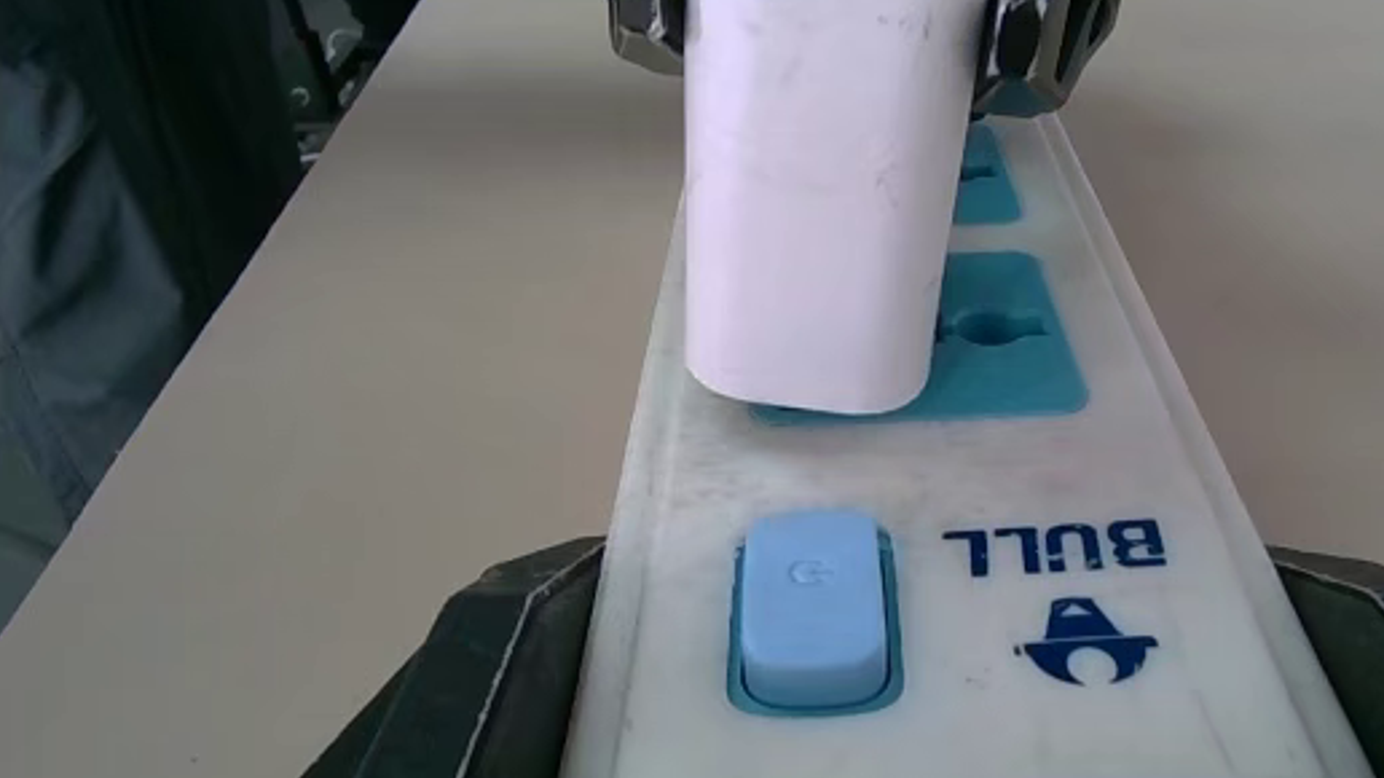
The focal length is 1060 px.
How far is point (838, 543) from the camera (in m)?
0.081
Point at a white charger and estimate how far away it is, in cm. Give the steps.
Position in the image: (814, 127)
Edges: (685, 122), (966, 122)
Apparent span = 966 - 685 = 281 px
True span: about 2.2 cm
Depth = focal length * true span / apparent span = 1060 * 2.2 / 281 = 8.3 cm
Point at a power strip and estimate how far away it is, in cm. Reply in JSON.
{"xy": [1071, 637], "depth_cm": 7.7}
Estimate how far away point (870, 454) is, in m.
0.094
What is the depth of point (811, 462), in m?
0.093
